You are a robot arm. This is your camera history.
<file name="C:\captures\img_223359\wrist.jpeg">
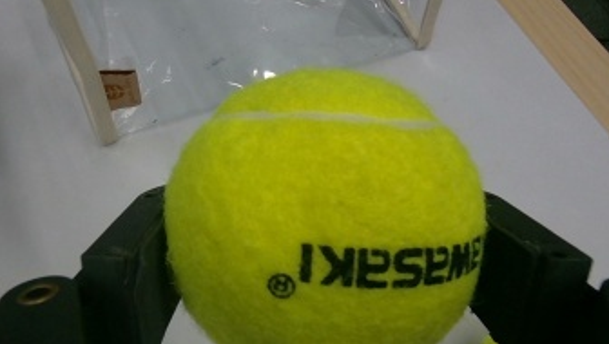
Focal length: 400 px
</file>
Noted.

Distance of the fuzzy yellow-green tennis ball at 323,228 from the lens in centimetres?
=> Looks like 6.0 cm.
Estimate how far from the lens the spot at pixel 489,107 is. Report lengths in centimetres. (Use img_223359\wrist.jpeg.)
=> The depth is 30.7 cm.
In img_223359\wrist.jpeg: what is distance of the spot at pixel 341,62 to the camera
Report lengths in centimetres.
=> Roughly 29.8 cm from the viewpoint.
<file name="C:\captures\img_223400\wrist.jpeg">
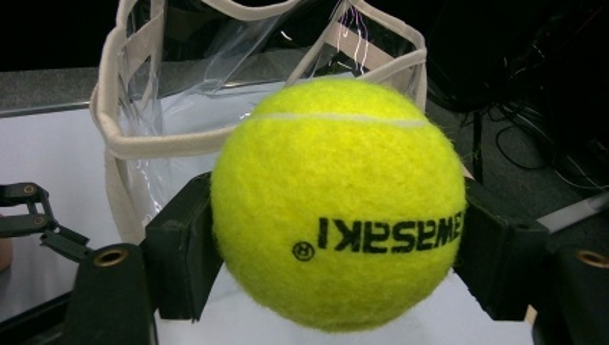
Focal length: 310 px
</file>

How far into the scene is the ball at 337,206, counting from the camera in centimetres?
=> 6.0 cm or so.
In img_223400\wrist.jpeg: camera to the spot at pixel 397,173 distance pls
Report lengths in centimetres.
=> It's roughly 6.2 cm from the lens.
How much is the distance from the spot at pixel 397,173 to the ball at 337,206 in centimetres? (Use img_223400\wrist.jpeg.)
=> Just about 1.4 cm.
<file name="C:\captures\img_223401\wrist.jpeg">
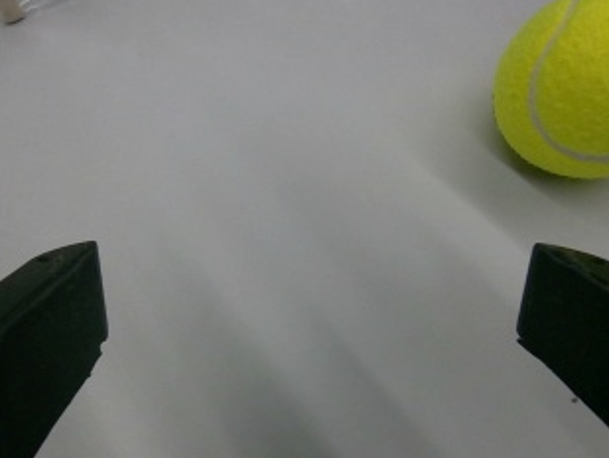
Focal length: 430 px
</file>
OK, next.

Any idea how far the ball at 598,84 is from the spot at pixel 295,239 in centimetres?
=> Close to 10.8 cm.
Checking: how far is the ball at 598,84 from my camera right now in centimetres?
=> Around 13.4 cm.
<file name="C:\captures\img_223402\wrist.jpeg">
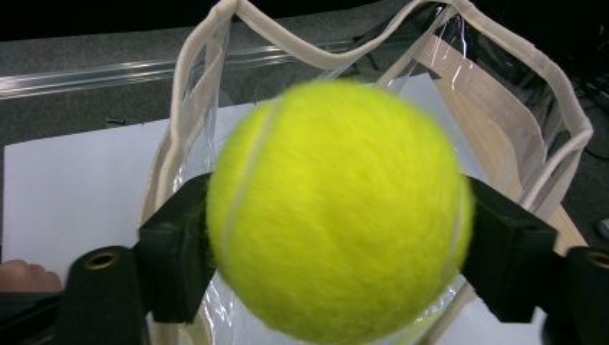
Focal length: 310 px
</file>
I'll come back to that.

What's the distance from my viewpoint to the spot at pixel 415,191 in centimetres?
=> 6.2 cm.
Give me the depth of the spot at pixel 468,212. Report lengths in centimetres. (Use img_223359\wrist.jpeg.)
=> Its depth is about 6.9 cm.
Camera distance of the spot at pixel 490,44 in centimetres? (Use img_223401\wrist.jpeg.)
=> About 22.1 cm from the camera.
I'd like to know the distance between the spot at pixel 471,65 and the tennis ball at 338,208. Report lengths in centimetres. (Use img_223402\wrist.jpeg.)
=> About 27.1 cm.
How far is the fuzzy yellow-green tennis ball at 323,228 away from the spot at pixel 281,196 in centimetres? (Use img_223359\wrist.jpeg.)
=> My estimate is 0.8 cm.
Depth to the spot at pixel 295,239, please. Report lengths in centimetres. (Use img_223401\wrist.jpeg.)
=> Close to 16.4 cm.
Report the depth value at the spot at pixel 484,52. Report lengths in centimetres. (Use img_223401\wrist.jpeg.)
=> That's 21.9 cm.
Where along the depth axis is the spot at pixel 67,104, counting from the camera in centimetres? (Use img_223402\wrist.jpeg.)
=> 106.5 cm or so.
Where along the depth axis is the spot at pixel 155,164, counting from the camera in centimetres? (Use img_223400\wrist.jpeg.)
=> It's about 35.6 cm away.
